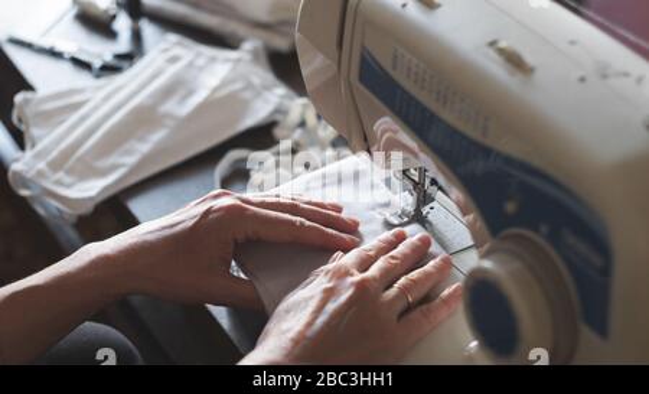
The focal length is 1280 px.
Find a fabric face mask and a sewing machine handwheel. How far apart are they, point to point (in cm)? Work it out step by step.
Fabric face mask: at (144, 123), depth: about 82.4 cm
Sewing machine handwheel: at (521, 302), depth: about 54.3 cm
Difference across the image: about 21.9 cm
Depth difference = 82.4 - 54.3 = 28.1 cm
Distance = sqrt(difference across the image^2 + depth difference^2) = sqrt(21.9^2 + 28.1^2) = 35.6 cm
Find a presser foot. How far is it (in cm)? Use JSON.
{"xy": [416, 198], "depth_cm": 67.6}
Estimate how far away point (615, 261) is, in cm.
51.4
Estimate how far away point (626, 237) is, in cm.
51.1
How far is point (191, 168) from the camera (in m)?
0.805
